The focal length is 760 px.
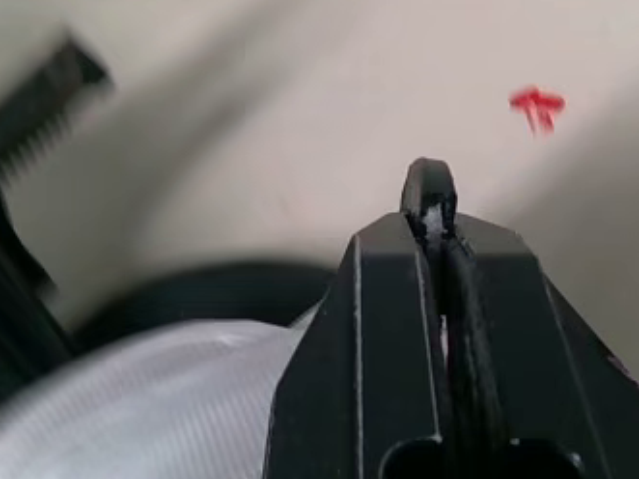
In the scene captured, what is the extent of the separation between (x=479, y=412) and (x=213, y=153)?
149mm

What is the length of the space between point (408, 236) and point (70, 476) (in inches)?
2.24

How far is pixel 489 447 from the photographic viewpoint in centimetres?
6.4

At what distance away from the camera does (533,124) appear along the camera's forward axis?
6.74 inches

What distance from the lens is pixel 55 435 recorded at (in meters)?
0.112

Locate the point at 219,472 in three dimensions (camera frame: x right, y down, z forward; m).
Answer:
(-0.012, 0.029, 0.096)

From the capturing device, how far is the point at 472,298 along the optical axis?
0.243 feet

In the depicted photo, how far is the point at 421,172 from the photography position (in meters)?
0.102

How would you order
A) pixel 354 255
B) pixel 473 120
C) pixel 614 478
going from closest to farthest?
pixel 614 478, pixel 354 255, pixel 473 120

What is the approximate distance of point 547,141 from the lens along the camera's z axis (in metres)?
0.167

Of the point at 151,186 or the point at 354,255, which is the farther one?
the point at 151,186

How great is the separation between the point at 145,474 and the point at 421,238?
0.153ft

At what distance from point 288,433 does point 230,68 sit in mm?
170

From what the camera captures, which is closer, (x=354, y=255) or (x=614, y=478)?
(x=614, y=478)

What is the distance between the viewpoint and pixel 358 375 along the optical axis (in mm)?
67

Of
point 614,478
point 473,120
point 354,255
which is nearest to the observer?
point 614,478

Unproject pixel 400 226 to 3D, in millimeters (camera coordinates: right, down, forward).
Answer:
(10, -2, 91)

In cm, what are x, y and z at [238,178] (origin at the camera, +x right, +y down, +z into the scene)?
(-2.1, -1.6, 19.7)

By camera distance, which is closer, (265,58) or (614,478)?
(614,478)

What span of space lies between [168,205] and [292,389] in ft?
0.461

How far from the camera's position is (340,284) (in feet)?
0.253

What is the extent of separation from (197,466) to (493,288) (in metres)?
0.046

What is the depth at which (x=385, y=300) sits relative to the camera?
73 millimetres
